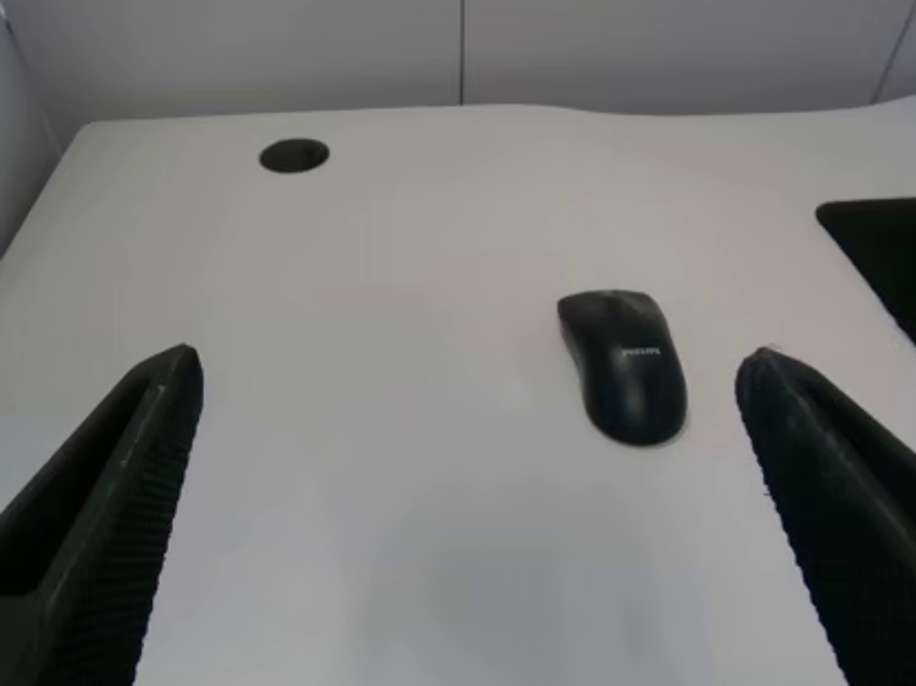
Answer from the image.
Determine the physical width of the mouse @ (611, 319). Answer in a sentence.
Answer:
The width of the mouse @ (611, 319) is 5.1cm.
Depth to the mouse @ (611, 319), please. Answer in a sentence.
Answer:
The camera depth at the mouse @ (611, 319) is 40.2cm.
